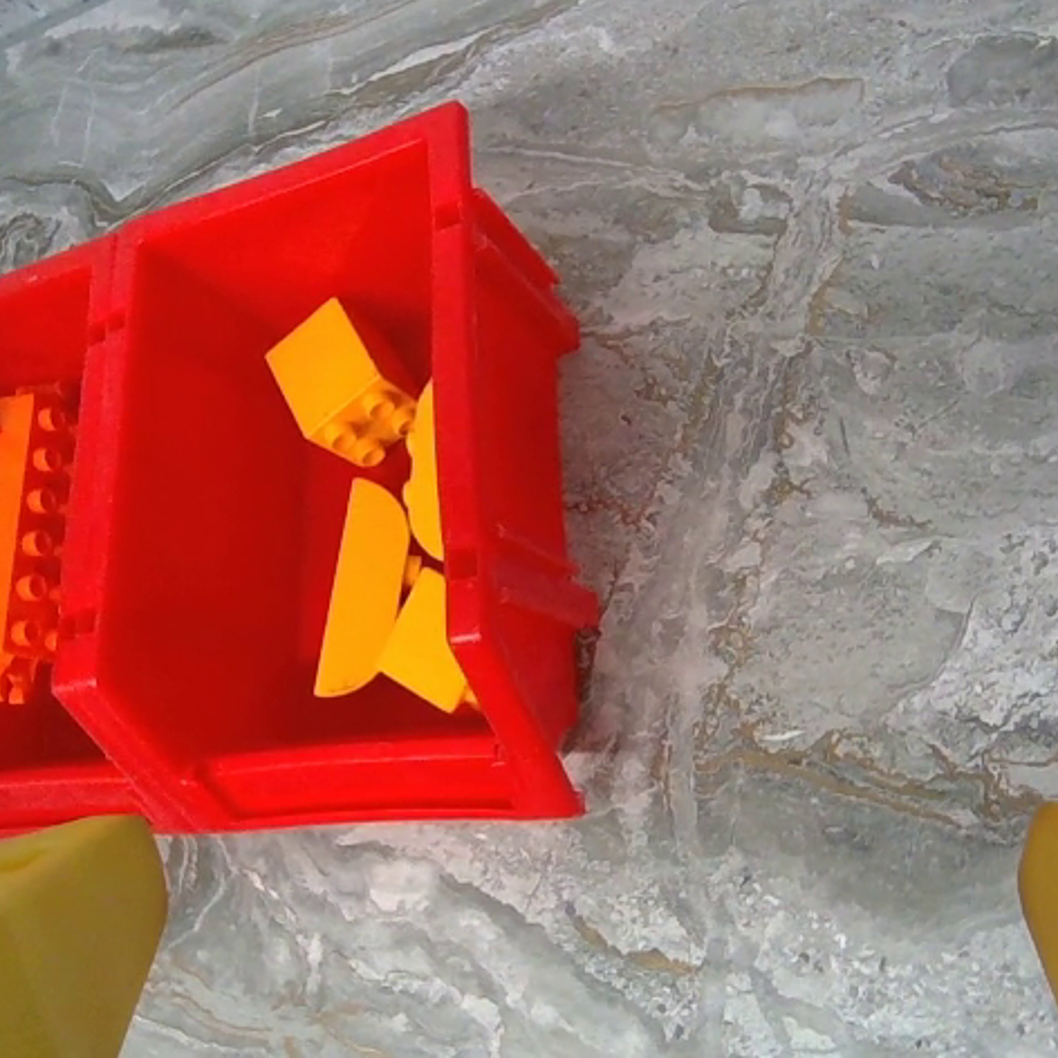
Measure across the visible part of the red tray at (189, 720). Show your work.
Real size ≈ 18.3 cm
Edges: (211, 193), (234, 827)
Size in pixels = √((234 - 211)² + (827 - 193)²) = 634 px
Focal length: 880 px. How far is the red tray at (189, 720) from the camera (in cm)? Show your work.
Distance from the camera = focal length · real size / size in pixels = 880 · 18.3 / 634 = 25.4 cm
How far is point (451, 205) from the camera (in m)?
0.216
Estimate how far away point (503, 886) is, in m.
0.252
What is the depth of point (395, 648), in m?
0.244
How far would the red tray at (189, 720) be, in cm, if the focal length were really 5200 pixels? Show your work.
Distance from the camera = focal length · real size / size in pixels = 5200 · 18.3 / 634 = 150.1 cm
